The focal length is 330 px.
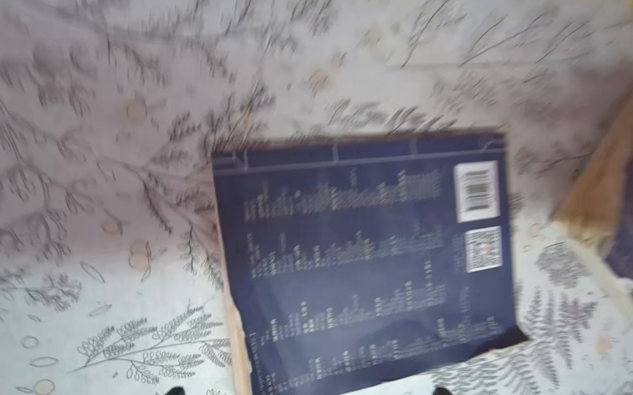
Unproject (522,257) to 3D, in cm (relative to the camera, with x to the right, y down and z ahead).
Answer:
(14.7, 4.1, 23.5)

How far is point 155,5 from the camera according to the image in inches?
6.36

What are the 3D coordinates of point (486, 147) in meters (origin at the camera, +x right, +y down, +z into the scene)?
(0.107, -0.029, 0.211)

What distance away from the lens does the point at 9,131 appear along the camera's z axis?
146 millimetres

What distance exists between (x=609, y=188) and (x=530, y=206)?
0.049m

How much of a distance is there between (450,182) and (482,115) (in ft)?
0.172

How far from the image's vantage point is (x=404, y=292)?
7.61 inches

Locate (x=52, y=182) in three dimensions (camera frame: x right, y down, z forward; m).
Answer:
(-0.123, -0.006, 0.151)

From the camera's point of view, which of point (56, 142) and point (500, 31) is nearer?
point (56, 142)

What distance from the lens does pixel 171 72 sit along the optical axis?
0.164m

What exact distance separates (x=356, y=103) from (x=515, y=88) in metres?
0.116

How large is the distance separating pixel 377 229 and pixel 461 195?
6.0 cm

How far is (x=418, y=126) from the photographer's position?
0.208 meters

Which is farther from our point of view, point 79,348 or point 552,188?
point 552,188

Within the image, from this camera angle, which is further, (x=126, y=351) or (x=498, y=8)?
(x=498, y=8)

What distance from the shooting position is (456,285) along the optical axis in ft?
0.669

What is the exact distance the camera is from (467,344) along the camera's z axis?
20.3 centimetres

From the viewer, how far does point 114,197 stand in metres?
0.157

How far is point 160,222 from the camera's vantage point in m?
0.164

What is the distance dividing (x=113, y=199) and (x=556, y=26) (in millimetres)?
294
